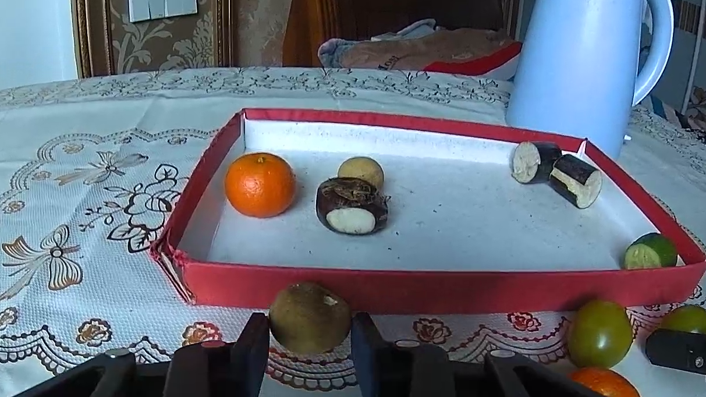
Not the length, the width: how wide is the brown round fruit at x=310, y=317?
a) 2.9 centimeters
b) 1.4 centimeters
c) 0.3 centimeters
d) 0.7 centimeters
a) 2.9 centimeters
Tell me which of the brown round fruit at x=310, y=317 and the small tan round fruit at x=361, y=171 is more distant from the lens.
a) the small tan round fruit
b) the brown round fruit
a) the small tan round fruit
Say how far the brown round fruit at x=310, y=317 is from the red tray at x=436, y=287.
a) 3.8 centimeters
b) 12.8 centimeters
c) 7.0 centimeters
c) 7.0 centimeters
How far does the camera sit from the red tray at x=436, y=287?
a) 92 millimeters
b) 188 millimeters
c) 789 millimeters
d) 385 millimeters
b) 188 millimeters
